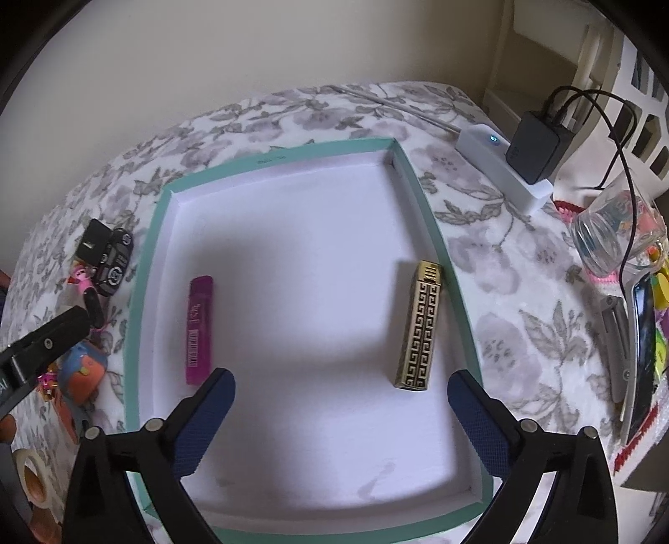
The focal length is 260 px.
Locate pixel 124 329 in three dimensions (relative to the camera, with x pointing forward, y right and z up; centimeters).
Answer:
(17.6, -19.9, -3.2)

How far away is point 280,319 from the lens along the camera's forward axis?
169 mm

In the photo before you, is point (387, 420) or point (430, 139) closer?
point (387, 420)

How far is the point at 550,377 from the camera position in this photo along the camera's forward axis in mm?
139

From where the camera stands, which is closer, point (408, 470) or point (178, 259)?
point (408, 470)

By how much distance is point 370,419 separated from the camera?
0.14 metres

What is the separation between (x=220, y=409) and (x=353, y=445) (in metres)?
0.09

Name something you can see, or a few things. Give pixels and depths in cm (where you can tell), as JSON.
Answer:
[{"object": "magenta lighter", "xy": [201, 331], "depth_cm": 15.7}, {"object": "glass jar", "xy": [615, 230]}, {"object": "folding knife", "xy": [619, 347]}, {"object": "teal-rimmed white box", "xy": [155, 234], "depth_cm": 18.3}, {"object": "white power strip", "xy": [502, 167], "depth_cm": 19.2}, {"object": "gold patterned lighter", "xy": [420, 327], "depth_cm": 14.1}]

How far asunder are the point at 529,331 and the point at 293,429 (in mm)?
181

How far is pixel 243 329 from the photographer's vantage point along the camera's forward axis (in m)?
0.17

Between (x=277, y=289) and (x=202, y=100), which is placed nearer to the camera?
(x=277, y=289)

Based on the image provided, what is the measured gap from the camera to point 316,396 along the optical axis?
0.15 metres

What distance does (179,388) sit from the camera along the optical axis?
0.501ft

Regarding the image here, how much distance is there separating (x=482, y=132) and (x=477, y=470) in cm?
30.9

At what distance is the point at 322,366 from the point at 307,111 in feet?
1.03

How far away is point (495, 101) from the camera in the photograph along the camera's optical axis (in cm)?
30.6

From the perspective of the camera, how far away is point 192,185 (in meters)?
0.21

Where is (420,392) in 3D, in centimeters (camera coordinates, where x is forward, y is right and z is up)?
(14.5, 5.0, -6.0)
